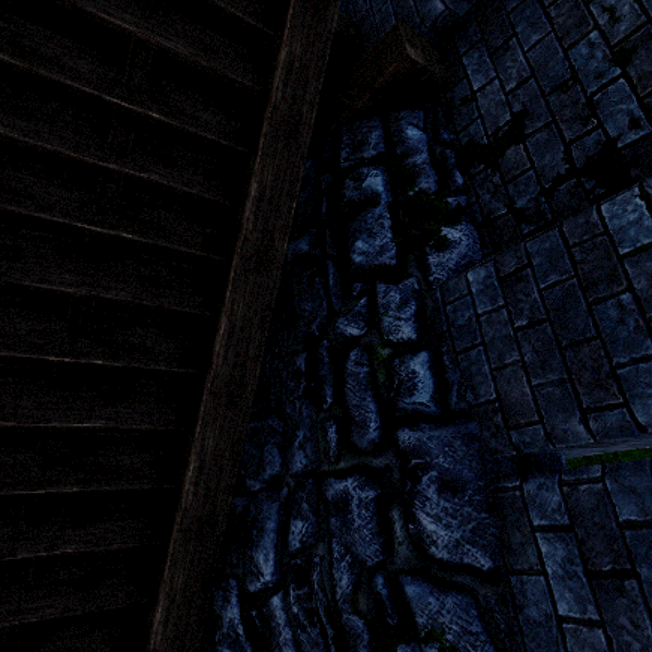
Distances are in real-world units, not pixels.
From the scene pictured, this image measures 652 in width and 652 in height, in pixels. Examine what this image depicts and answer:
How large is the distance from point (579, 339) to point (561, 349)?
9 centimetres

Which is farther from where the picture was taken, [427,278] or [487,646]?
[427,278]

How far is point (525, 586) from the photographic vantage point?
2.35 metres

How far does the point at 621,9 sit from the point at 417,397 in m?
2.37

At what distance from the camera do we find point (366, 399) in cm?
286

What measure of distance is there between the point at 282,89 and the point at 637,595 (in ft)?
10.3

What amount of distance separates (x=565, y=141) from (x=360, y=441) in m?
2.05

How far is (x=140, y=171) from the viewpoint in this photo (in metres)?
2.78

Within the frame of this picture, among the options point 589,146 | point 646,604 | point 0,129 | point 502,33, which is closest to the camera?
point 646,604

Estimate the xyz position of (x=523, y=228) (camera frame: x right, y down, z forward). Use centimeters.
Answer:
(115, -59, 284)

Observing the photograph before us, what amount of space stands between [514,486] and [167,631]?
2.42m

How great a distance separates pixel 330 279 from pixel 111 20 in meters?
2.05

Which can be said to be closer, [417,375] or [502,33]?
[417,375]

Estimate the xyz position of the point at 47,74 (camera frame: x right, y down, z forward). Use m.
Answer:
(-1.52, -1.38, 2.38)

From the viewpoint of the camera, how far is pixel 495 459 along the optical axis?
2567 millimetres

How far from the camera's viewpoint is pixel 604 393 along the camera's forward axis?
85.1 inches

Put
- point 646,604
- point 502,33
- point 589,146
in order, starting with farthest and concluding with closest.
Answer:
point 502,33, point 589,146, point 646,604

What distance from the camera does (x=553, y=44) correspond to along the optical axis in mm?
2802

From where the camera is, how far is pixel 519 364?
97.2 inches

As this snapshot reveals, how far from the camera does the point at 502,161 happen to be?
2993 mm

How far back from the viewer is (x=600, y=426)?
217cm

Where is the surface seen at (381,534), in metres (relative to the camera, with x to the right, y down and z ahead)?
(0.28, 1.07, 2.70)

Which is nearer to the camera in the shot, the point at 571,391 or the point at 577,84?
the point at 571,391
